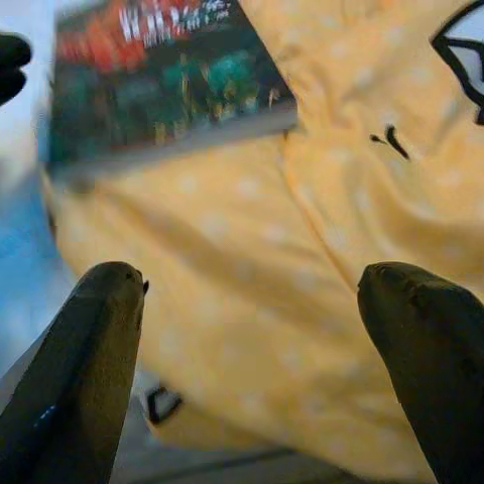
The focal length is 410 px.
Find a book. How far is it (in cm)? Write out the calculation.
Position in the image: (164, 71)
Edges: (52, 101), (264, 48)
Size in the image = √((264 - 52)² + (101 - 48)²) = 219 px
True size ≈ 14.1 cm
Distance = focal length × true size / size in the image = 410 × 14.1 / 219 = 26.4 cm
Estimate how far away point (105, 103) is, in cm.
25.6
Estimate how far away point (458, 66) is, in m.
0.228
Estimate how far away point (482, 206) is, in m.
0.199
